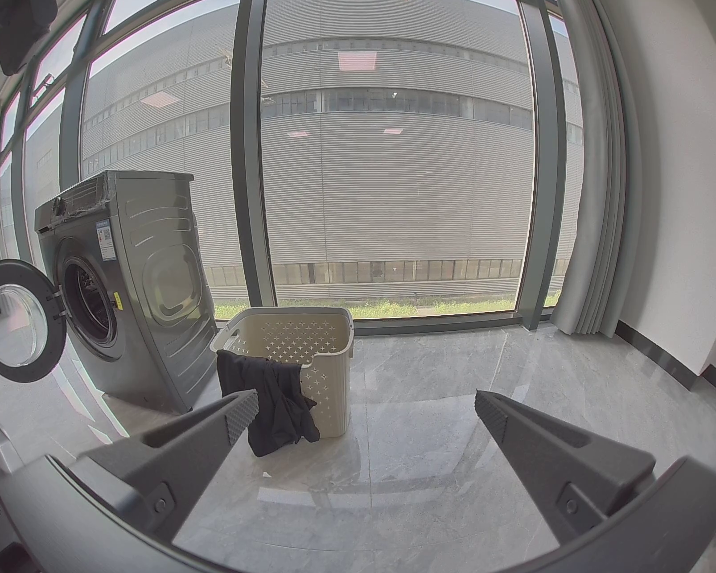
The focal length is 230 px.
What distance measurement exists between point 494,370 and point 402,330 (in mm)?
507

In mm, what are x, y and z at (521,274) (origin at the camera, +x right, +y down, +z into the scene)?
(976, -62, 1203)

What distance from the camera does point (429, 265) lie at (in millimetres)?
1166

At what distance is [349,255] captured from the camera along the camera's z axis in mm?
1138

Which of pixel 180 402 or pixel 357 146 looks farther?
pixel 357 146

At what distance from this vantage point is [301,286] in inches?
46.96

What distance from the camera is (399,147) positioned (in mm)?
947

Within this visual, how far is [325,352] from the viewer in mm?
814

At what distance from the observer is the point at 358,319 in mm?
1276

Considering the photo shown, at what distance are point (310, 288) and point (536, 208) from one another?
4.307 feet

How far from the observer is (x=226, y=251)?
1099 millimetres

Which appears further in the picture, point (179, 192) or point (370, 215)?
point (370, 215)

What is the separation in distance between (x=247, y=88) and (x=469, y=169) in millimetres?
1088

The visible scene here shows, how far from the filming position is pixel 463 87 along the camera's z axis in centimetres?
82.4

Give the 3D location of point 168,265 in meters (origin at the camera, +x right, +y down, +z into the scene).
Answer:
(-0.643, -0.065, 0.650)

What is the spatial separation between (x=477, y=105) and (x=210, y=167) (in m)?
1.349

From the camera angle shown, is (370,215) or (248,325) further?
(370,215)

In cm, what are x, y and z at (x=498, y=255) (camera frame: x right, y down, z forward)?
(77.6, -16.8, 115.6)

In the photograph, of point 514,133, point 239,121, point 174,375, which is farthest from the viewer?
point 514,133

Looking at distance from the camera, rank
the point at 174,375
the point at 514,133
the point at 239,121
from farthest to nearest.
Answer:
the point at 514,133 → the point at 239,121 → the point at 174,375

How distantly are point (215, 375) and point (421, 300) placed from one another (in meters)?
1.083

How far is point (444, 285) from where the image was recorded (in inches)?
47.77

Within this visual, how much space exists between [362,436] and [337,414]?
0.479 ft
